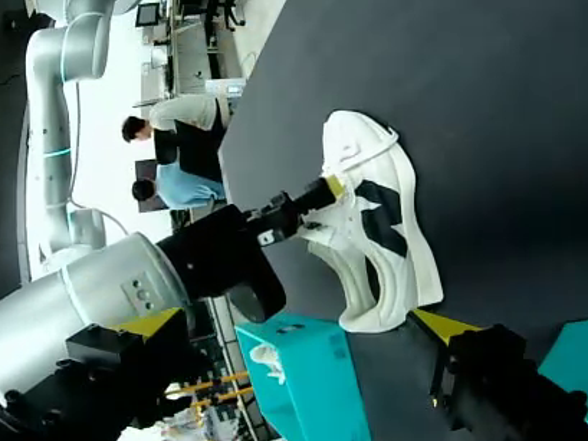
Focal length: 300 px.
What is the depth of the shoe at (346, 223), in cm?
35.5
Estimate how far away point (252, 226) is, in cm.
26.9
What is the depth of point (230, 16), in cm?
305.6
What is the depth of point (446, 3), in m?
0.25
